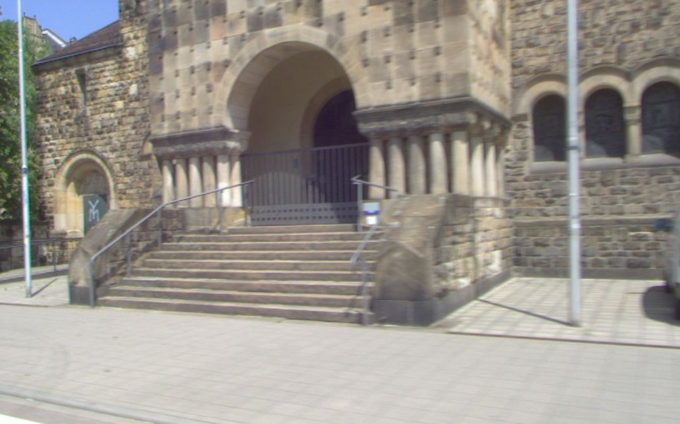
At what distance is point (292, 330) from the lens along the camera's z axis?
8840mm

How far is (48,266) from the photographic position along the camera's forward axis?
20.7 metres

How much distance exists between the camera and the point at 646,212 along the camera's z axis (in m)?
13.4

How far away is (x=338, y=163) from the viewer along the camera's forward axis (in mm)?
15823

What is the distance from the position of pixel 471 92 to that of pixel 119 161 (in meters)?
12.5

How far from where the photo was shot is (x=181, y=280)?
38.2 feet

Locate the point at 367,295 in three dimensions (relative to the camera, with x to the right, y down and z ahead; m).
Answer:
(0.41, 1.24, 9.76)

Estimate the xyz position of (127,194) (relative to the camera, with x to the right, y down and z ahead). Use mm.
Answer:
(-6738, -555, 19413)

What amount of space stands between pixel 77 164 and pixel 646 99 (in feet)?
54.3

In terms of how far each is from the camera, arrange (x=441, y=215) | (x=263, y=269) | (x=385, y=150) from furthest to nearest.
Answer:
(x=385, y=150) → (x=263, y=269) → (x=441, y=215)

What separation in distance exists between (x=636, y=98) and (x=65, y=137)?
1676 cm

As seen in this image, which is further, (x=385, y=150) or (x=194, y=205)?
(x=194, y=205)

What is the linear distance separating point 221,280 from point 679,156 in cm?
938

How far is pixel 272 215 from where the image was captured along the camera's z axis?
1402cm

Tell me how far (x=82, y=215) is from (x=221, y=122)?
9.98 meters

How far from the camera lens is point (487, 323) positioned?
9154mm

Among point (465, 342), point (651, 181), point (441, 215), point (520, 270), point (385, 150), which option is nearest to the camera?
point (465, 342)

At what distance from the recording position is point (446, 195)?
11650 millimetres

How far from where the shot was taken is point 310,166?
44.8 feet

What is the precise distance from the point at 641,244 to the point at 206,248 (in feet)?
28.8

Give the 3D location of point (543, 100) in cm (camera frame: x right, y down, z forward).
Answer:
(444, -237, 1461)

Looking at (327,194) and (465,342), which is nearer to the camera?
(465,342)
